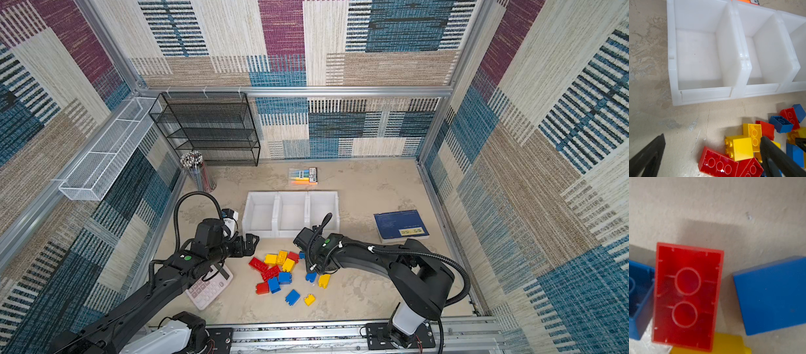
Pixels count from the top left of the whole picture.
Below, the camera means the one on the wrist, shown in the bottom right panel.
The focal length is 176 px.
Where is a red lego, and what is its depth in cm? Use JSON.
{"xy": [687, 296], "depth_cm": 8.9}
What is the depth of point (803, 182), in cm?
9.4
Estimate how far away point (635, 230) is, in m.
0.106
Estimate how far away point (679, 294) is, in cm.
9.1
